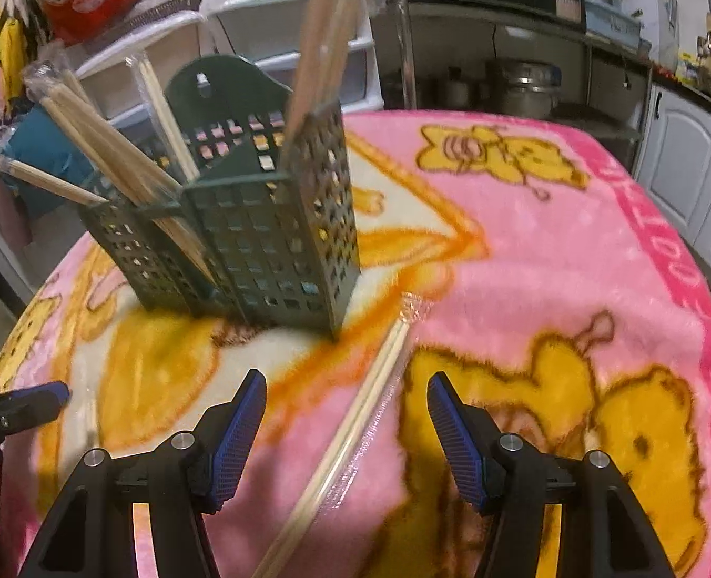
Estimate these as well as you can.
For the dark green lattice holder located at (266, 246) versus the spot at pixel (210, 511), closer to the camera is the spot at pixel (210, 511).
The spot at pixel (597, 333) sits one hundred fifty-seven millimetres from the camera.
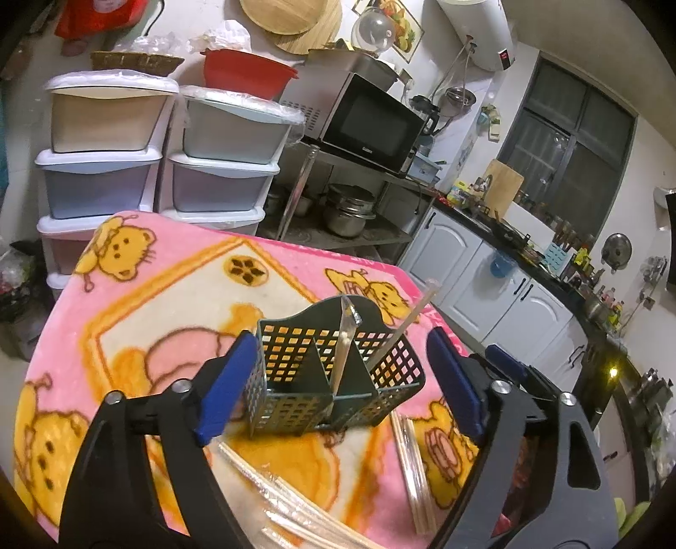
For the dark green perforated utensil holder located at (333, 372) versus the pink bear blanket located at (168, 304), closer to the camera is the dark green perforated utensil holder.
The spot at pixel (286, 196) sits one thousand ninety-five millimetres from the camera.
